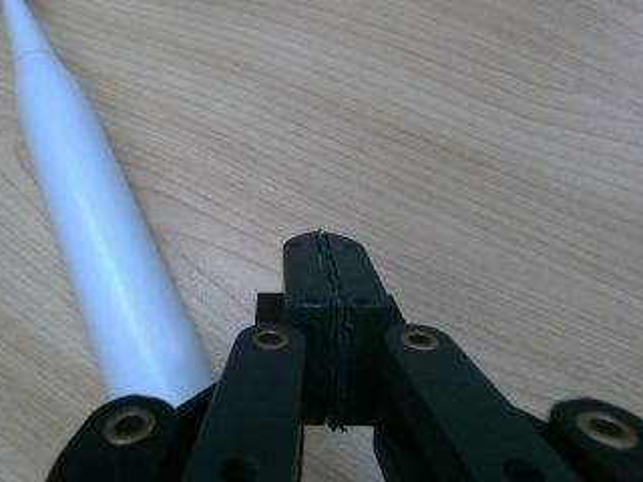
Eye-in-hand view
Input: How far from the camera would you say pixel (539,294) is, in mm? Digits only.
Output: 140
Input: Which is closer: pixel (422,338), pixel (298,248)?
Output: pixel (422,338)
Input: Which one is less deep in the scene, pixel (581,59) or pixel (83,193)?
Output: pixel (83,193)
